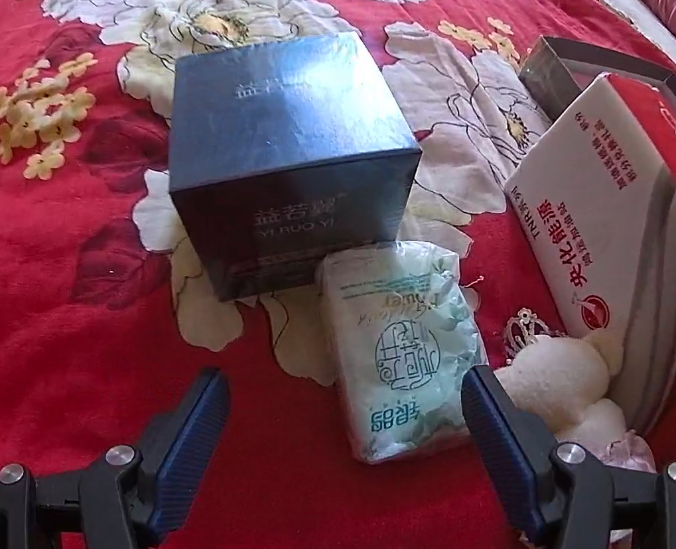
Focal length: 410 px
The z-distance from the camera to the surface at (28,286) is 0.14 meters.
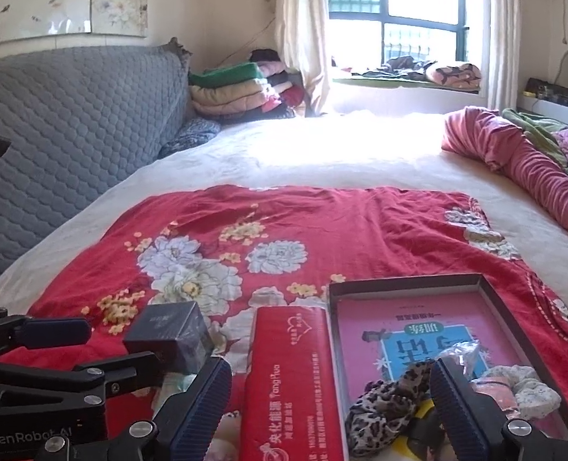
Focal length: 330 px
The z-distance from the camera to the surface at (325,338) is 0.27 meters.
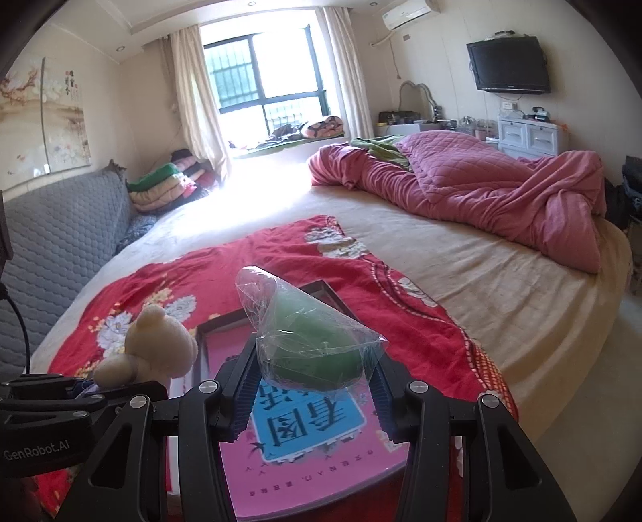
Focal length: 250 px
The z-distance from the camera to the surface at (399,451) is 0.18 meters.
